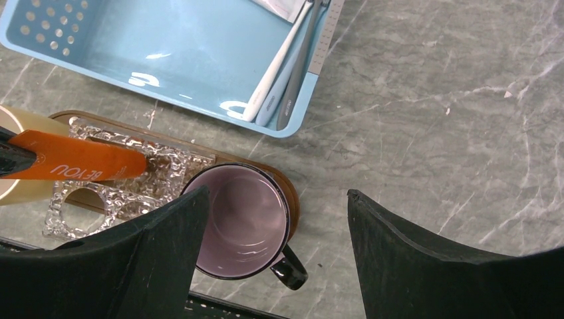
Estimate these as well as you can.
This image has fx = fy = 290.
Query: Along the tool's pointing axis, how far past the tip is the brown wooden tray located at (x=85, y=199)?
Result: 8.2 centimeters.
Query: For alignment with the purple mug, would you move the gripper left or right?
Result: Left.
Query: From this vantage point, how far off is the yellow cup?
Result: 21.6 centimeters.
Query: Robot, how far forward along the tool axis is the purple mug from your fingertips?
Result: 3.4 centimeters.
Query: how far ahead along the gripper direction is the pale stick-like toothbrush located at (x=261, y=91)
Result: 19.0 centimeters.
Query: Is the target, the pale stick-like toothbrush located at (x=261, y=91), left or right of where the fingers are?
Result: Left.
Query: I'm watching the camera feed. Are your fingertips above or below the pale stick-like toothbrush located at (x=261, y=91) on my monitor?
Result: Below.
